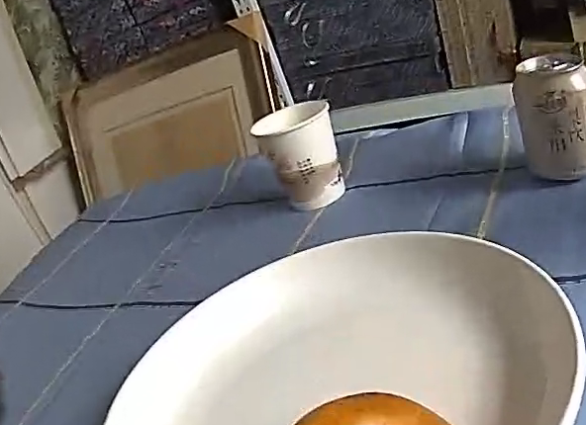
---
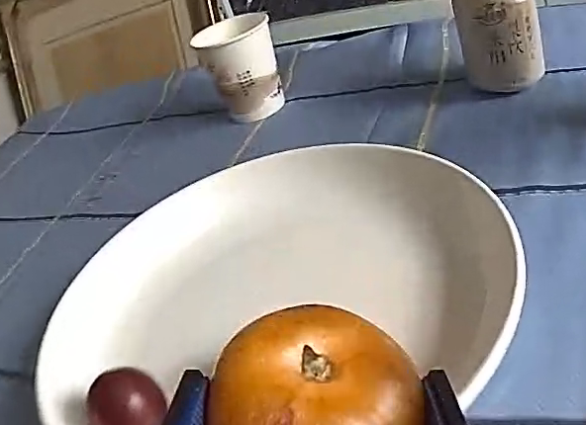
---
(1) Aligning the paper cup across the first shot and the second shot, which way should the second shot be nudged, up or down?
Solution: down
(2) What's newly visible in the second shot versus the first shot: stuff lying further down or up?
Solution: down
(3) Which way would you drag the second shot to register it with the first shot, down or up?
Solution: down
